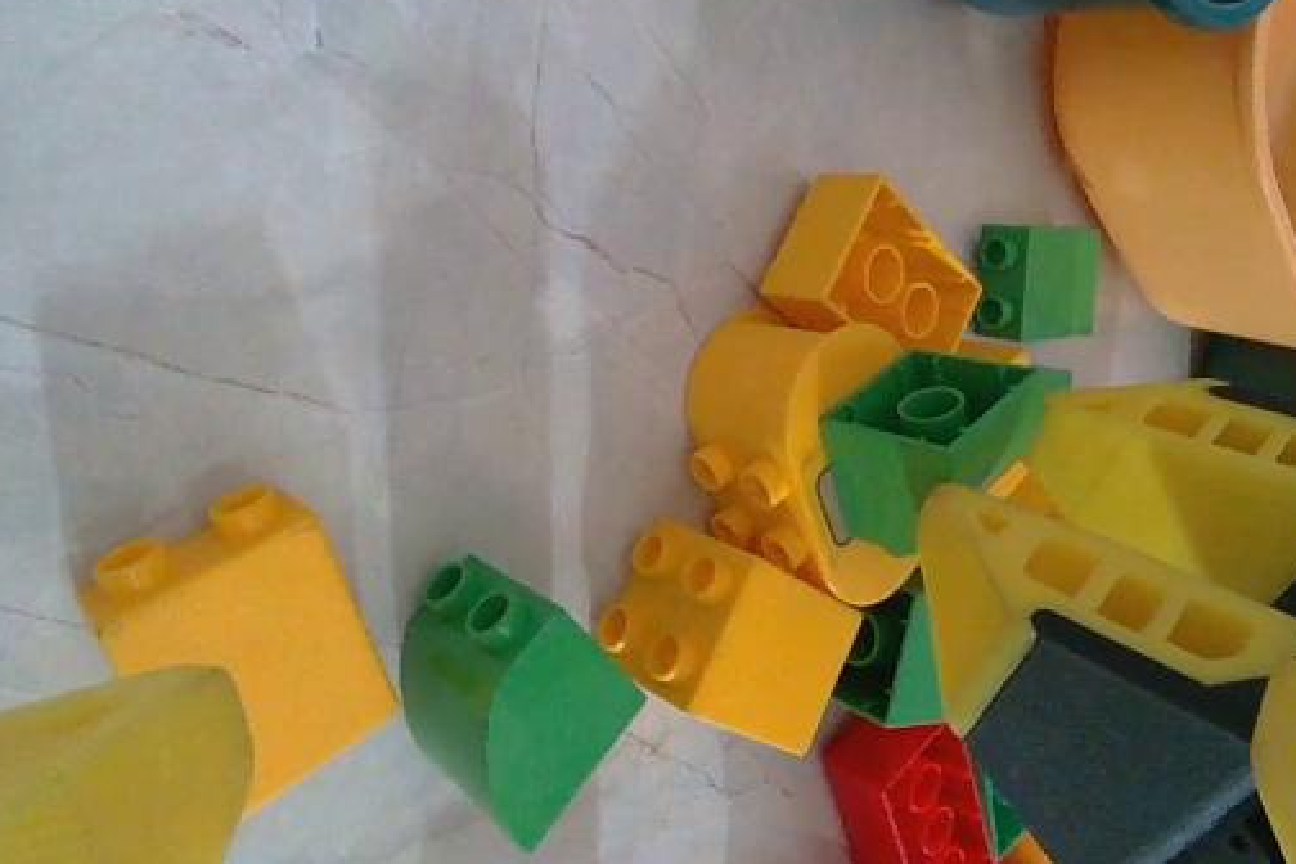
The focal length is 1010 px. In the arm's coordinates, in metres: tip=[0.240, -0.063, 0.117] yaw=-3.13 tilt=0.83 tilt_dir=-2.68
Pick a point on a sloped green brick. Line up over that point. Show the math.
Sloped green brick: at (515, 693)
Going straight down, the gripper lands at: (312, 498)
Offset right in the picture ≈ 0.018 m
Offset up in the picture ≈ -0.028 m
Picture right, in the arm's axes = (cos(yaw), sin(yaw)) = (cos(-3.13), sin(-3.13)) = (-1.000, -0.012)
Picture up, in the arm's axes = (-sin(yaw), cos(yaw)) = (0.012, -1.000)
Move = offset right × picture right + offset up × picture up = 0.018 × (-1.000, -0.012) + (-0.028) × (0.012, -1.000) = (-0.018, 0.028) m
Goal = tip + move = (0.240, -0.063) + (-0.018, 0.028) = (0.222, -0.035) m
Length of the move = √((-0.018)² + 0.028²) = 0.033 m
Lined up before moving (within 0.02 m)? 0.033 ≥ 0.02, so no
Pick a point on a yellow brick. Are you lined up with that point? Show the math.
Yellow brick: at (217, 615)
Going straight down, the gripper lands at: (312, 498)
Offset right in the picture ≈ -0.020 m
Offset up in the picture ≈ -0.010 m
Picture right, in the arm's axes = (cos(yaw), sin(yaw)) = (cos(-3.13), sin(-3.13)) = (-1.000, -0.012)
Picture up, in the arm's axes = (-sin(yaw), cos(yaw)) = (0.012, -1.000)
Move = offset right × picture right + offset up × picture up = -0.020 × (-1.000, -0.012) + (-0.010) × (0.012, -1.000) = (0.020, 0.010) m
Goal = tip + move = (0.240, -0.063) + (0.020, 0.010) = (0.260, -0.053) m
Length of the move = √(0.020² + 0.010²) = 0.022 m
Lined up (within 0.02 m)? 0.022 ≥ 0.02, so no
